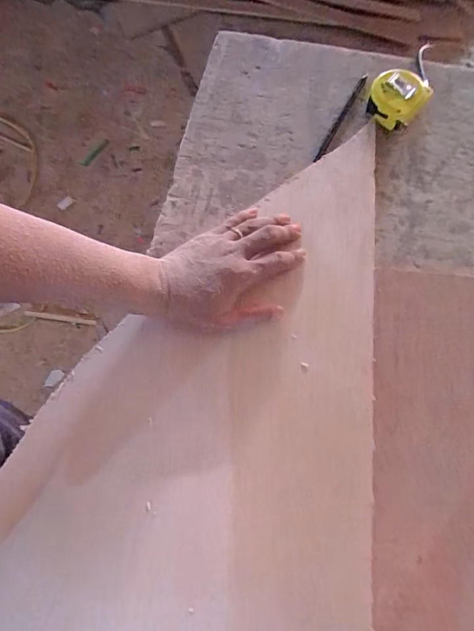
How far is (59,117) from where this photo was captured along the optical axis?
4.764 feet

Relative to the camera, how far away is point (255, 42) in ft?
1.708

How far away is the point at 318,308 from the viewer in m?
0.434

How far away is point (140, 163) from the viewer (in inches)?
55.97

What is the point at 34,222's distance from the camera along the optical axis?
337mm

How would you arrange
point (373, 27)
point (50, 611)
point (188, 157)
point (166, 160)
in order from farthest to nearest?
point (166, 160)
point (373, 27)
point (188, 157)
point (50, 611)

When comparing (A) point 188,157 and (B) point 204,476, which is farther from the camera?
(A) point 188,157

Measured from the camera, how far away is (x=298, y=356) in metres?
0.424

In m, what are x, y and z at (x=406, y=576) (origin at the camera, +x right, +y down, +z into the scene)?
(0.155, 0.240, 0.370)

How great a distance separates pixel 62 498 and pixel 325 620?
27.0 centimetres

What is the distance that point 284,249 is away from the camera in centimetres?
42.1

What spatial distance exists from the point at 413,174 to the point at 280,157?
0.157 metres

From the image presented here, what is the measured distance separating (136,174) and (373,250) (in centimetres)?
116.2

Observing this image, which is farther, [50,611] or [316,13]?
[316,13]

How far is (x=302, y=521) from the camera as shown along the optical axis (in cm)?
38.7

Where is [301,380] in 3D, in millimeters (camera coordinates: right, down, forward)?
(67, 68, 421)

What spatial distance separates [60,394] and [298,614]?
1.019 ft

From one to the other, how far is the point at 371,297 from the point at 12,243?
1.127ft

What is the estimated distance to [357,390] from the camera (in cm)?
41.4

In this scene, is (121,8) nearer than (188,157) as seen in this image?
No

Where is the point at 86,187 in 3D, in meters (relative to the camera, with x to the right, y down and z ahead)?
(-0.551, -0.467, 1.472)

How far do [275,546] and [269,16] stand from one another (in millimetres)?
1613

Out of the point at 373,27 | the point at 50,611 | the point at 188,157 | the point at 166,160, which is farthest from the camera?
the point at 166,160
